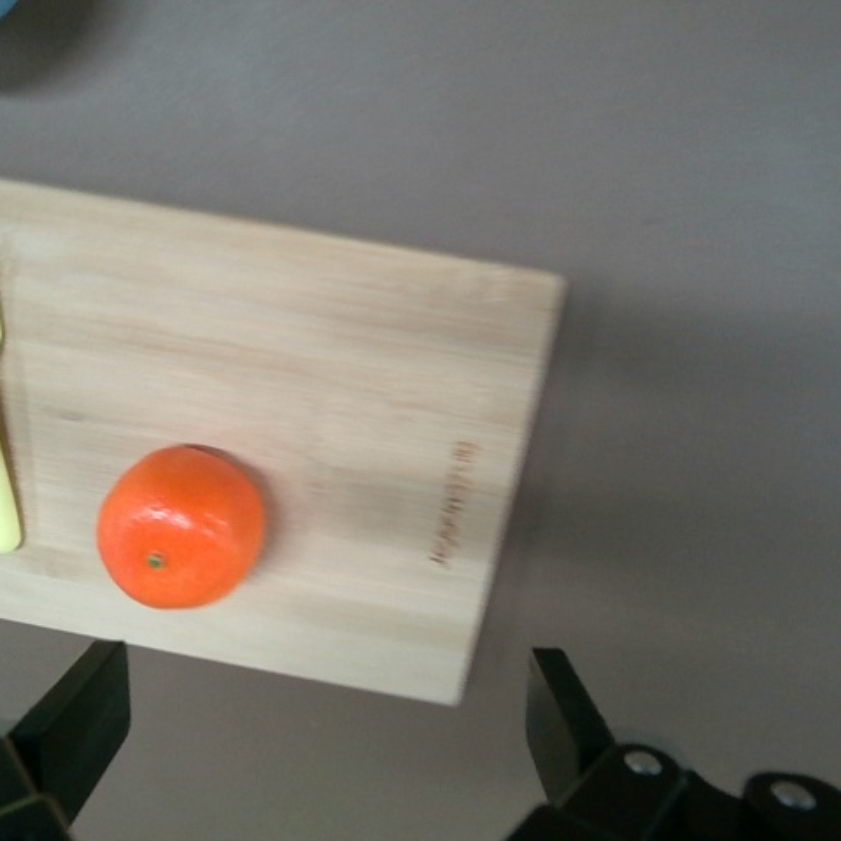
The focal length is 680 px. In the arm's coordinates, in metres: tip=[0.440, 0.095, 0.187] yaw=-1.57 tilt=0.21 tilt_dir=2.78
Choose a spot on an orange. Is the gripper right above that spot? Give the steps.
Orange: pixel (181, 521)
Where the gripper would land: (377, 450)
Gap right in the image ≈ -0.084 m
Gap up in the image ≈ -0.016 m
Image right, in the arm's axes = (cos(yaw), sin(yaw)) = (cos(-1.57), sin(-1.57)) = (0.001, -1.000)
Image up, in the arm's axes = (-sin(yaw), cos(yaw)) = (1.000, 0.001)
Move = gap right × image right + gap up × image up = -0.084 × (0.001, -1.000) + (-0.016) × (1.000, 0.001) = (-0.016, 0.084) m
Target = tip + move = (0.440, 0.095) + (-0.016, 0.084) = (0.424, 0.179) m
Distance to move = √((-0.016)² + 0.084²) = 0.086 m
Lined up (within 0.02 m)? 0.086 ≥ 0.02, so no
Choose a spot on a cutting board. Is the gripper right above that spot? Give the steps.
Cutting board: pixel (363, 375)
Where the gripper would land: (377, 450)
Gap right in the image ≈ -0.006 m
Gap up in the image ≈ 0.038 m
Image right, in the arm's axes = (cos(yaw), sin(yaw)) = (cos(-1.57), sin(-1.57)) = (0.001, -1.000)
Image up, in the arm's axes = (-sin(yaw), cos(yaw)) = (1.000, 0.001)
Move = gap right × image right + gap up × image up = -0.006 × (0.001, -1.000) + 0.038 × (1.000, 0.001) = (0.038, 0.006) m
Target = tip + move = (0.440, 0.095) + (0.038, 0.006) = (0.478, 0.101) m
Distance to move = √(0.038² + 0.006²) = 0.038 m
Lined up (within 0.02 m)? 0.038 ≥ 0.02, so no
